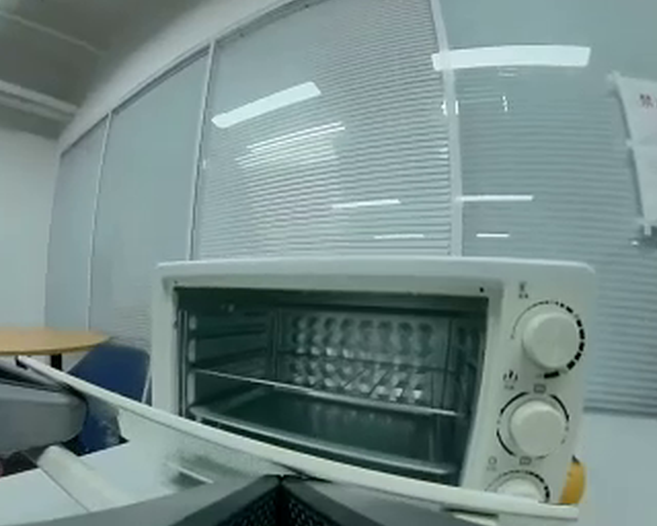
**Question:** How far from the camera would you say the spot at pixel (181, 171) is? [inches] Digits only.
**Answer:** 54.6

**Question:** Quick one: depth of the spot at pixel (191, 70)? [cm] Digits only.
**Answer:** 150.0

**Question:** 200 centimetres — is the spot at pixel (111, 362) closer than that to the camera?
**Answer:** yes

